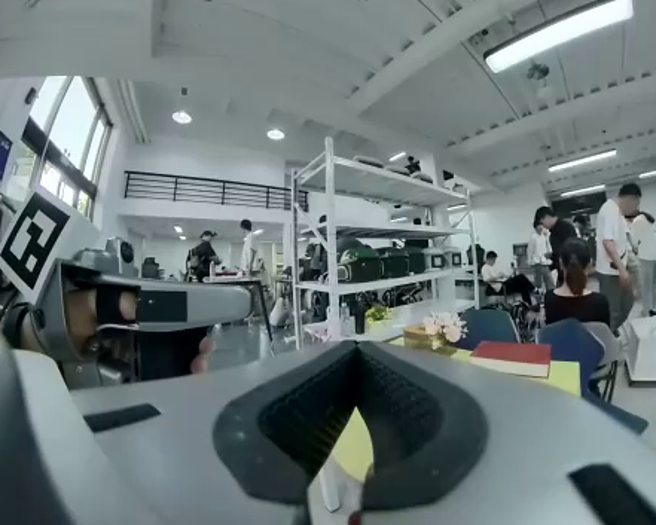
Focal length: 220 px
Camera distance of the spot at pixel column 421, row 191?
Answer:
I'd say 202.7 cm.
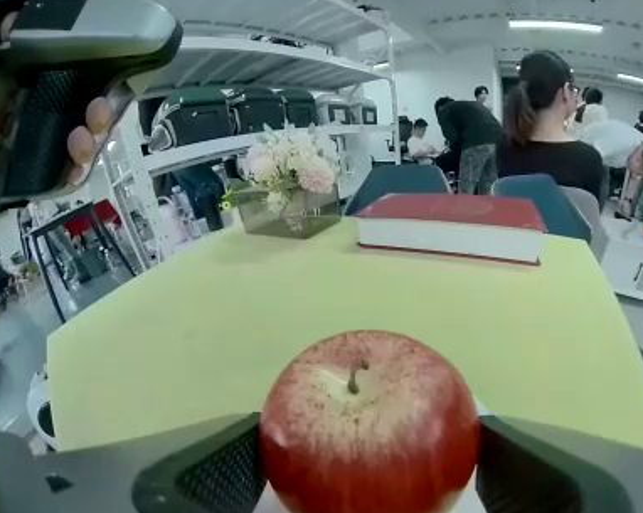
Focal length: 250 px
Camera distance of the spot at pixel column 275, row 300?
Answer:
I'd say 31.7 cm.
